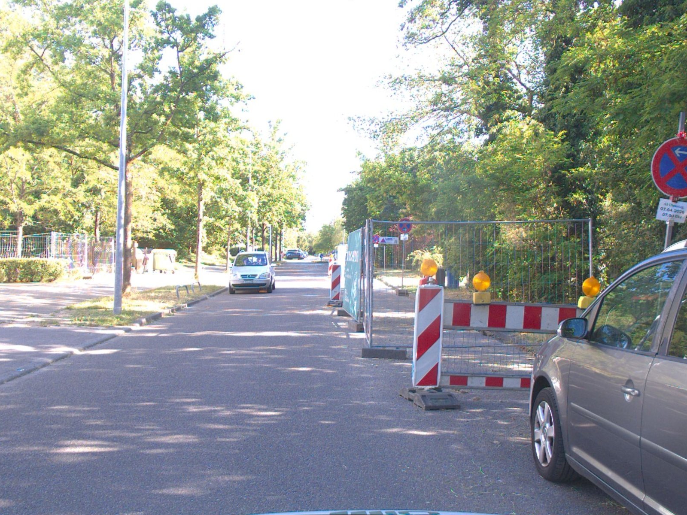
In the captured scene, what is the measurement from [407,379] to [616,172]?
602cm

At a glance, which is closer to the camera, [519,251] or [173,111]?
[519,251]

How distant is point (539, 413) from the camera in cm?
525

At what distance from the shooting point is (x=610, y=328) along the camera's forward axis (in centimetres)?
423

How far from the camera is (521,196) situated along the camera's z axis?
15847mm

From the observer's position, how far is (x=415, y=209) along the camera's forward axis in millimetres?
26756

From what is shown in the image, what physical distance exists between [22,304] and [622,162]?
14.7m

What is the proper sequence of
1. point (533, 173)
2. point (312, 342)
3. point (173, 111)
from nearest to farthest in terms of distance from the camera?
point (312, 342), point (533, 173), point (173, 111)

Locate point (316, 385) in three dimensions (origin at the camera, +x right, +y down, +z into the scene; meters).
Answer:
(-0.31, 1.41, 8.01)

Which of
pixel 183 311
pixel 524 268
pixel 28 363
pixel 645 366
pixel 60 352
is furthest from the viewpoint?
pixel 183 311

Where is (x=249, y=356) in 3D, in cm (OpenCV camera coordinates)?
(-140, 140, 1030)

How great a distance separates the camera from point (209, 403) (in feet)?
23.6

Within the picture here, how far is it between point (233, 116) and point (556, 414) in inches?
1211

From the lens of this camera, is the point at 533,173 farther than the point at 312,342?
Yes

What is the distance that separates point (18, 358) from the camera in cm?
992

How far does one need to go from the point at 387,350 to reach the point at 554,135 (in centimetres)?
808

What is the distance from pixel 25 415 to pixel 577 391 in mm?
5073

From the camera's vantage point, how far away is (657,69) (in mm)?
7763

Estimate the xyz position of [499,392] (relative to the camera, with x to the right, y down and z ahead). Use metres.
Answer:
(1.76, 1.46, 7.82)

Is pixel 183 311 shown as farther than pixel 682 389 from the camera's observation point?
Yes

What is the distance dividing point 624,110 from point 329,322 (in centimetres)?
886

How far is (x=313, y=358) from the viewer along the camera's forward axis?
33.1 feet

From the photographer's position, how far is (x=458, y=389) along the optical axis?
308 inches
